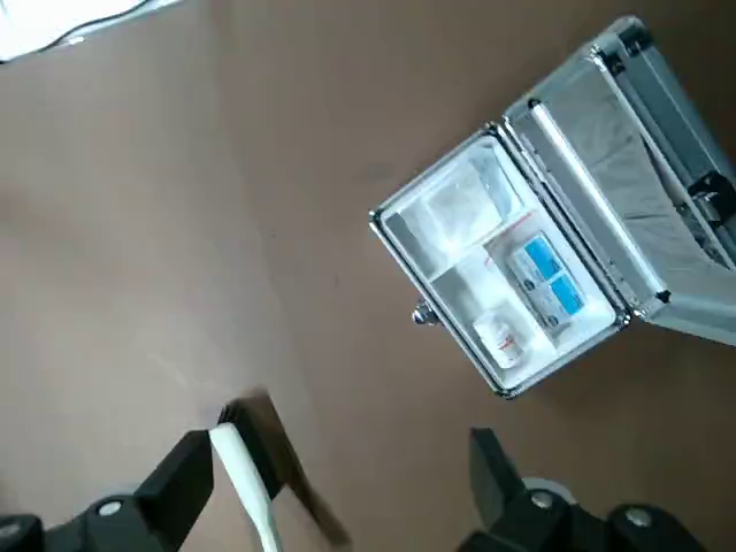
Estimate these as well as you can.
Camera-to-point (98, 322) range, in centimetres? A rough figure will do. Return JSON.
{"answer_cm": 62}
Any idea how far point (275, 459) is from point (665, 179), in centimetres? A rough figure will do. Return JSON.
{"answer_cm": 58}
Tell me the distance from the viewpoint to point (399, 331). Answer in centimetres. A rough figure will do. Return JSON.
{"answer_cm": 59}
